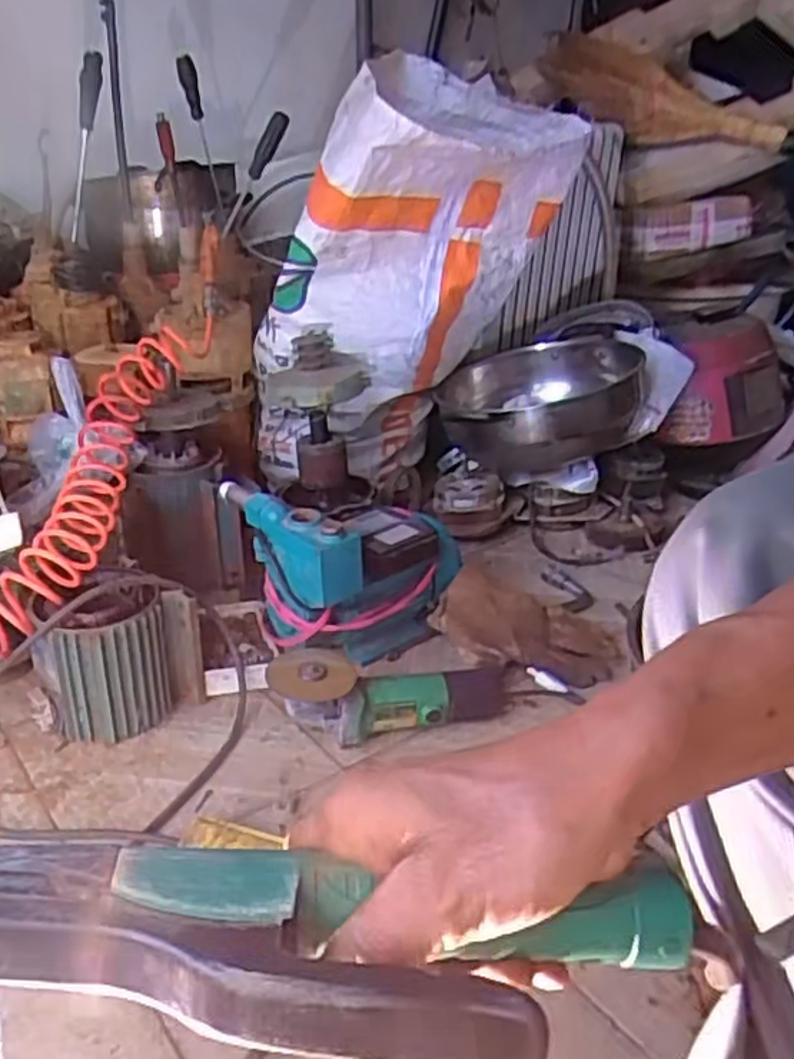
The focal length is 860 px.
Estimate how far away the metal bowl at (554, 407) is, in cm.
135.9
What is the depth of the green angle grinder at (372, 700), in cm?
97.4
